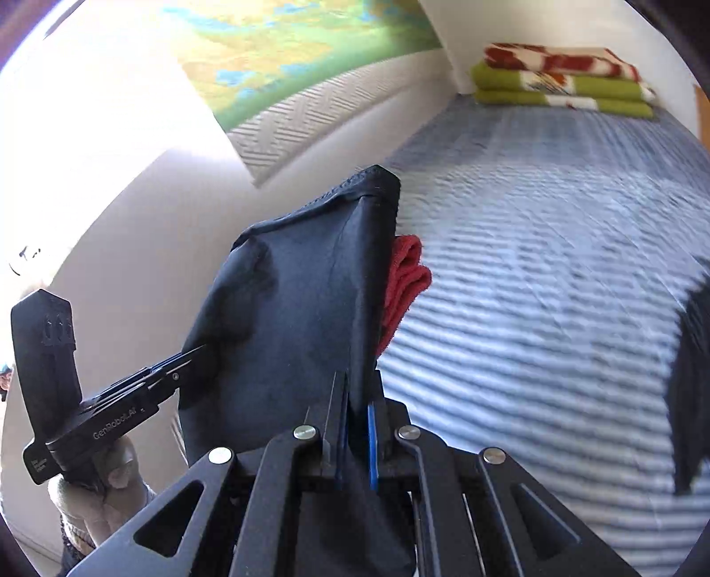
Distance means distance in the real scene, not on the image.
distance between the spot at (510, 276) and the spot at (304, 313) = 32.5 cm.
distance between the spot at (144, 274) and the spot at (120, 331) = 14.3 cm.
distance between the spot at (558, 341) and the spot at (309, 347) = 29.2 cm.
camera depth of the spot at (510, 276) = 34.7 cm.
farther from viewpoint the spot at (558, 341) vs the spot at (304, 313) = The spot at (558, 341).
